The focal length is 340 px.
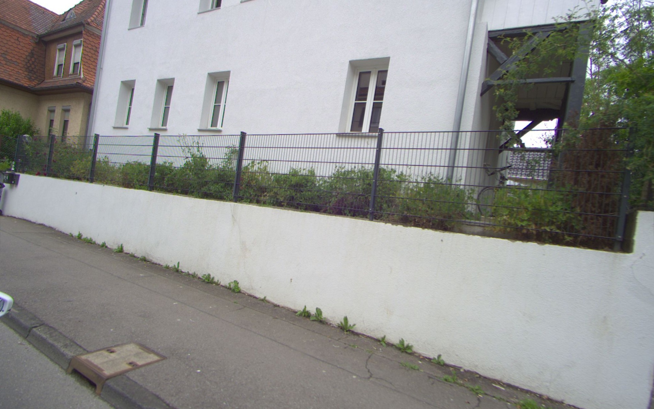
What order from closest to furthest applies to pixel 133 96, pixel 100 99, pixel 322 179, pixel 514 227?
pixel 514 227 < pixel 322 179 < pixel 133 96 < pixel 100 99

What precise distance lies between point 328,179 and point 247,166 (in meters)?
1.74

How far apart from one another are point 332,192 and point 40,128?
17954 millimetres

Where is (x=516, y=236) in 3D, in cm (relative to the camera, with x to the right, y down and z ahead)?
(230, 27, 410)

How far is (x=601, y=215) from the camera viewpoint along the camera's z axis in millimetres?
3161

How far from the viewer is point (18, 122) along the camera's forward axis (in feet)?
49.1

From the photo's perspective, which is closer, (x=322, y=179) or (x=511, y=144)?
(x=511, y=144)

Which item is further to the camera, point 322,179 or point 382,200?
point 322,179

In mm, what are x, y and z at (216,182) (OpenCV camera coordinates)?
(-2322, -613, 6951)

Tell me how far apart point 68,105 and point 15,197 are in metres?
6.55

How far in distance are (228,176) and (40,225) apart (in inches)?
246

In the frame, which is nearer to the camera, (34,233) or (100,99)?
(34,233)

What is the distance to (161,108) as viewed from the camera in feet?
30.6

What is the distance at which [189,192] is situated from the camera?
7505 millimetres

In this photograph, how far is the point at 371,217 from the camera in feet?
16.9

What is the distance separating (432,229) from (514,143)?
4.21 feet

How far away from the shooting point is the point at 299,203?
4960mm

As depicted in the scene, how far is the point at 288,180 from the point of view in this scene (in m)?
5.96

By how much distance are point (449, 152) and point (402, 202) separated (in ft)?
2.99

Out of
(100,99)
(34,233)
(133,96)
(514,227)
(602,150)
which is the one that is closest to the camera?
(602,150)

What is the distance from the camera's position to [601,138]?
3.41 m

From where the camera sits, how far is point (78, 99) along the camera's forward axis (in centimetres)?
1442

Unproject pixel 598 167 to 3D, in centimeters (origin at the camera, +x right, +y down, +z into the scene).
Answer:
(273, -45, 341)
